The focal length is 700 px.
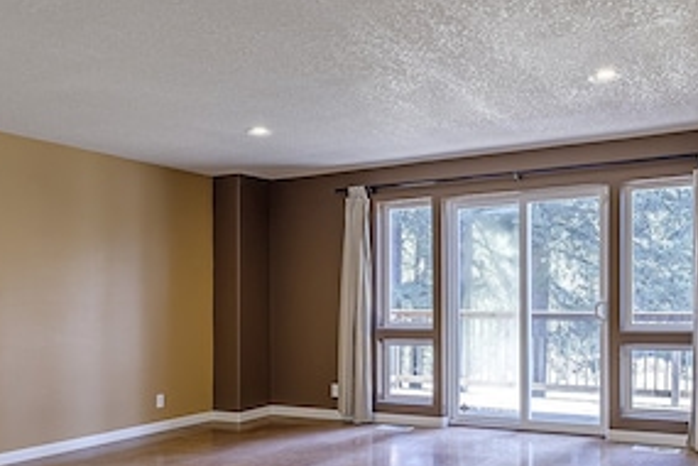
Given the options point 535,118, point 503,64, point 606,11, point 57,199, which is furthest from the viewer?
point 57,199

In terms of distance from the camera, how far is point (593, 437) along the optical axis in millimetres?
5565

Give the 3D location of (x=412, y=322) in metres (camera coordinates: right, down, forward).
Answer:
(0.65, 0.90, 6.81)

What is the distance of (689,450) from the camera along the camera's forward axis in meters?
4.99

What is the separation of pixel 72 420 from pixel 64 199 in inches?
71.2

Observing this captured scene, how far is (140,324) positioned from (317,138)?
2451 mm

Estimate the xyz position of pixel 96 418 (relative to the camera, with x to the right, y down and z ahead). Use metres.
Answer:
(-2.13, 1.61, 6.13)

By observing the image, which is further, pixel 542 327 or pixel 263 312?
pixel 263 312

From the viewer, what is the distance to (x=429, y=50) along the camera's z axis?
12.3ft

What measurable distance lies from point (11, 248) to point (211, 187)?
7.32 ft

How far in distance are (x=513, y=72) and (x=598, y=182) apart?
2.11 metres

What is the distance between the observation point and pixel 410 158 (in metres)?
6.55

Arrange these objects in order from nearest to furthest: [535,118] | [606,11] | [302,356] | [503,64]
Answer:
[606,11] < [503,64] < [535,118] < [302,356]

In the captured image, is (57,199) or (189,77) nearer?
(189,77)

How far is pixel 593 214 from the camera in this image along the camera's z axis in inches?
231

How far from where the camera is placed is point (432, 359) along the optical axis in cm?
662

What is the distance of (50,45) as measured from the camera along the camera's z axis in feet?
12.7

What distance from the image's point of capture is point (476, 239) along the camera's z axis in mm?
6555

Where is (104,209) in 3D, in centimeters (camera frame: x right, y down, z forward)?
(-206, -16, 636)

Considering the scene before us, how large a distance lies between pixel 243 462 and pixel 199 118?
99.7 inches

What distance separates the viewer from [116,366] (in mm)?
6338

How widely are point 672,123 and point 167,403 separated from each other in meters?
5.11

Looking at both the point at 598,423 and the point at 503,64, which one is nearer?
the point at 503,64
